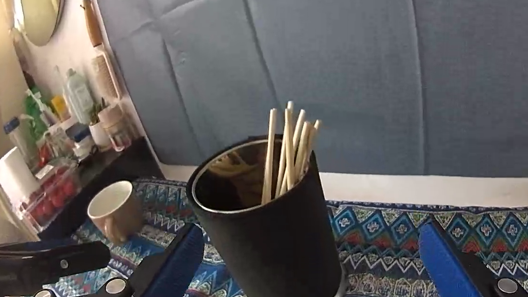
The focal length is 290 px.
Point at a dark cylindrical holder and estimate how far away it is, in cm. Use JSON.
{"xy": [278, 249], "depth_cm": 20.2}
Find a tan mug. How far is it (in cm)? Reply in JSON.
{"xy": [116, 210], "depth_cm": 37.5}
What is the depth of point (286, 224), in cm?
19.6
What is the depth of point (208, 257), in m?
0.36
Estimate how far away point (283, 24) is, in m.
0.34
